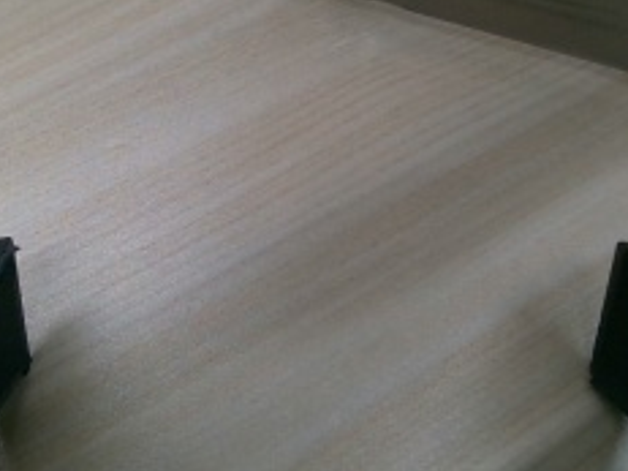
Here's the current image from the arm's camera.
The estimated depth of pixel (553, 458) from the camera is 9.8 cm.
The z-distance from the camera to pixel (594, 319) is 10.9 cm.
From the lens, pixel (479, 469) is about 9.6 cm away.
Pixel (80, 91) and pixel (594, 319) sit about 10.8 cm from each other.
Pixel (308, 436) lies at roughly 9.6 cm from the camera.
